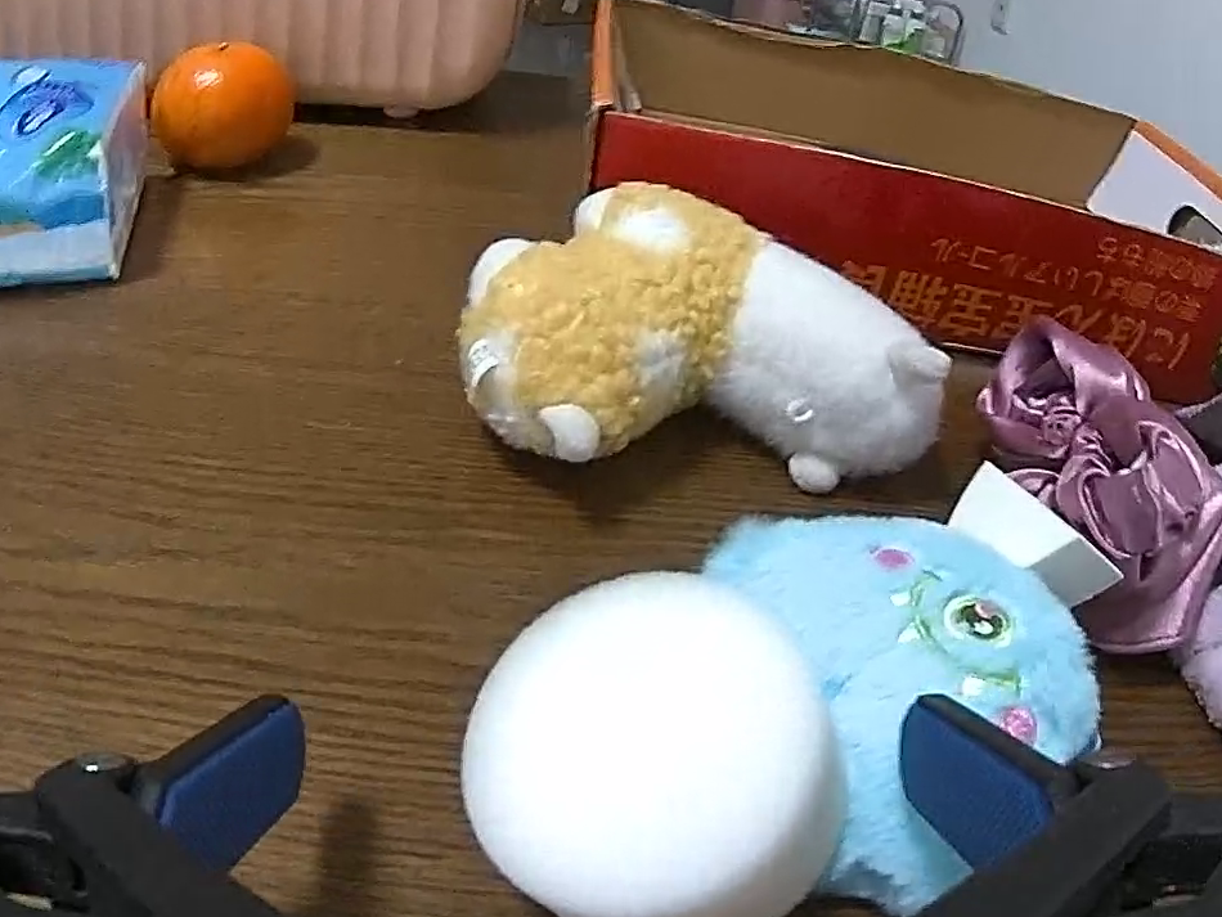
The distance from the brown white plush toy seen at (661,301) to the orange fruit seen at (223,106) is 23.7 cm.
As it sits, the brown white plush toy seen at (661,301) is 5.7 cm tall.
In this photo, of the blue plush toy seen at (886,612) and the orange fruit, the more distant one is the orange fruit.
